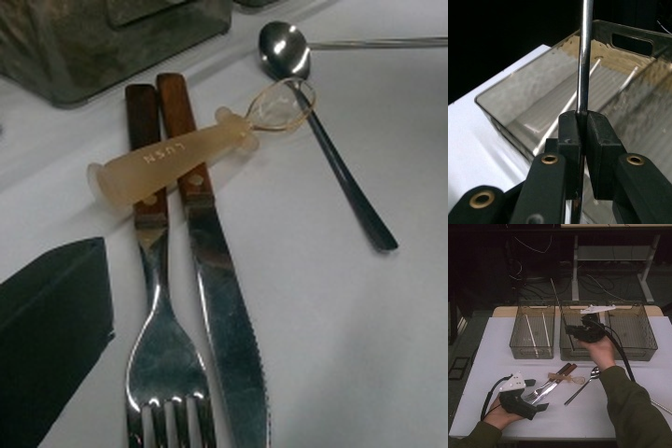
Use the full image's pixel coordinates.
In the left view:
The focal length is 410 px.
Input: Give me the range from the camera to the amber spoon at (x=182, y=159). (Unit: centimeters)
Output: The depth is 16.7 cm.
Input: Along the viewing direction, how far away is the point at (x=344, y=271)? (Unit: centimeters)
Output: Maybe 16.0 cm.
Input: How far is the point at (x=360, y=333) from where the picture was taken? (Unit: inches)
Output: It's roughly 5.6 in from the lens.
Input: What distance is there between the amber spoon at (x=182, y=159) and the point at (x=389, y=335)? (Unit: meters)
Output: approx 0.105 m
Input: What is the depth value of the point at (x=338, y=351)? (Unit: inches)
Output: 5.4 in.
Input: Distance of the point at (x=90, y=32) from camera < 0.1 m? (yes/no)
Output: No.
